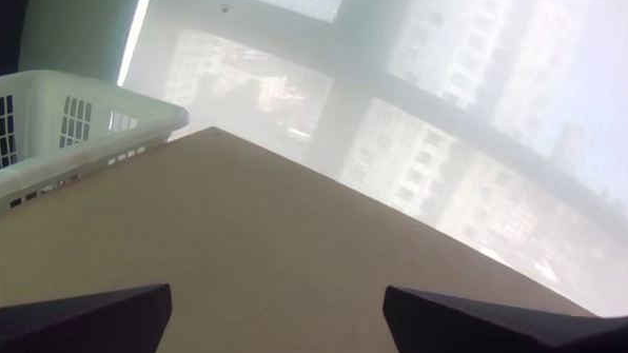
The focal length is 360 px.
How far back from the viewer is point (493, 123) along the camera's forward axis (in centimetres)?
69.9

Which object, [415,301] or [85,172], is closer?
[415,301]

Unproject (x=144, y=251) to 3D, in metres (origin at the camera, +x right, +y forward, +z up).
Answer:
(-0.124, 0.243, -0.054)

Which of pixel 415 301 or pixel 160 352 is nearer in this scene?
pixel 415 301

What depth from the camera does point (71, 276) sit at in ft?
0.626

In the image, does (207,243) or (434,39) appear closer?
(207,243)

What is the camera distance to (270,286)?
0.265m

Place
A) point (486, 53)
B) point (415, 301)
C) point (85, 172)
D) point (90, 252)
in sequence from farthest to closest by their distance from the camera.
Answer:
1. point (486, 53)
2. point (85, 172)
3. point (90, 252)
4. point (415, 301)

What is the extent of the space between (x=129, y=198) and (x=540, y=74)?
2.525 feet

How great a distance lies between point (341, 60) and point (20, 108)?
2.174ft

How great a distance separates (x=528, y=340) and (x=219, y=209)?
31.2cm

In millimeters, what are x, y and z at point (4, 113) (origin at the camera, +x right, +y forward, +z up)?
(-577, 496, 135)

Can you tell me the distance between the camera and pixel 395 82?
72.1cm

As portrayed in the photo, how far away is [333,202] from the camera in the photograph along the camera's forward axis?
44.1cm

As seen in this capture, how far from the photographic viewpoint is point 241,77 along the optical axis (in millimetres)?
785

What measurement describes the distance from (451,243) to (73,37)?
110.2cm

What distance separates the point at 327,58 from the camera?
0.734 m

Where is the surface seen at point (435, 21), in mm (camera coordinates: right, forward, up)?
(251, 662, 314)

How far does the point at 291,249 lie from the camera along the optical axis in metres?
0.321

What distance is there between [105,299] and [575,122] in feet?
2.861

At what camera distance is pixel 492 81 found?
0.673 meters

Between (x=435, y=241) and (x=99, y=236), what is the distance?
1.284 feet

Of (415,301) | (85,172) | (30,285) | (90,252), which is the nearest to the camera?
(415,301)
